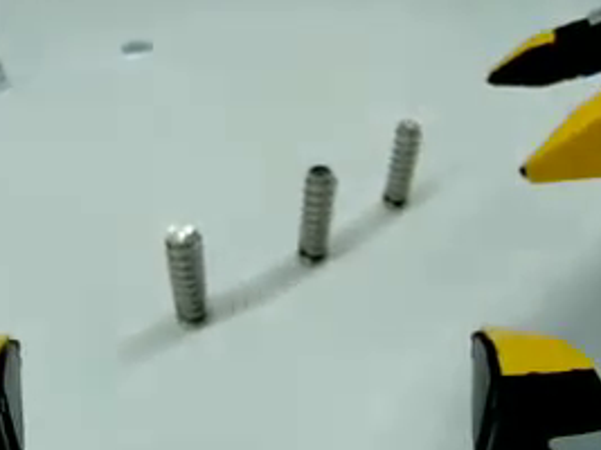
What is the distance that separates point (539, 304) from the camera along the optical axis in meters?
0.241

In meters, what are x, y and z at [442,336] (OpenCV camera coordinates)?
(0.071, 0.058, 0.229)

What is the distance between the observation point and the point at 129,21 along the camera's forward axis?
55.8 cm

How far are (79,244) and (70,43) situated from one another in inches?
14.03

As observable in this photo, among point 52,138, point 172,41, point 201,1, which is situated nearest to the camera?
point 52,138

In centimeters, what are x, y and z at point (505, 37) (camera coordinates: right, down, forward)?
(27.9, -23.1, 55.5)

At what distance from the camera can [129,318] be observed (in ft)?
0.748

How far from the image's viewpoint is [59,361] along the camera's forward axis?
0.203 meters

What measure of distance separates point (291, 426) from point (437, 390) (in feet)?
0.221

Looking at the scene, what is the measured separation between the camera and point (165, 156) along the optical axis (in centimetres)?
33.3

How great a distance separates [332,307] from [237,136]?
0.562ft

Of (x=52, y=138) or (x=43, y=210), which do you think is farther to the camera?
(x=52, y=138)

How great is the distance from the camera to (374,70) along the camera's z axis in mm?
456

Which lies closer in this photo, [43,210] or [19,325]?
[19,325]

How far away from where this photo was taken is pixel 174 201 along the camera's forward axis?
0.296 m

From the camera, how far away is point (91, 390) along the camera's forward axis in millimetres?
195

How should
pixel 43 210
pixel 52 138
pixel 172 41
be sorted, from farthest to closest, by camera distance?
pixel 172 41 > pixel 52 138 > pixel 43 210

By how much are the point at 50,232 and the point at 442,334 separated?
0.230 meters

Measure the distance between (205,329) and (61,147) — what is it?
0.206 m

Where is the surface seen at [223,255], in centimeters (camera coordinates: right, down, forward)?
(-4.2, 1.8, 26.5)

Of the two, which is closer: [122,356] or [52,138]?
[122,356]

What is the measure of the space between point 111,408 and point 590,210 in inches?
12.56

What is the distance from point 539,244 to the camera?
0.276m
